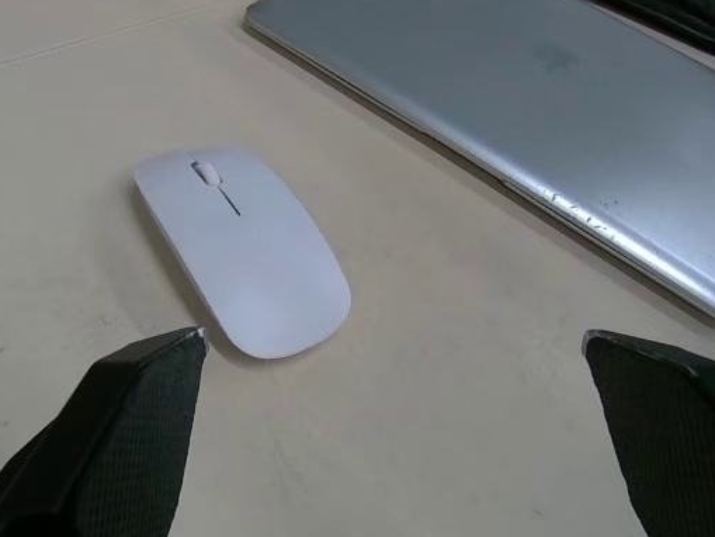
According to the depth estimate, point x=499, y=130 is 0.299 meters from the camera.
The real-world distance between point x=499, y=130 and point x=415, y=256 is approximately 0.107 meters.
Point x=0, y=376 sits 0.165 meters from the camera.
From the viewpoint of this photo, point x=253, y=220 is 0.217 meters away.
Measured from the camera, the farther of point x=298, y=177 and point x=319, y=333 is point x=298, y=177.
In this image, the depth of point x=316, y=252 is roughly 0.214 meters.
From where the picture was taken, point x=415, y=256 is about 0.234 meters away.
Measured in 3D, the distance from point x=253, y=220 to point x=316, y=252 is 0.028 meters.
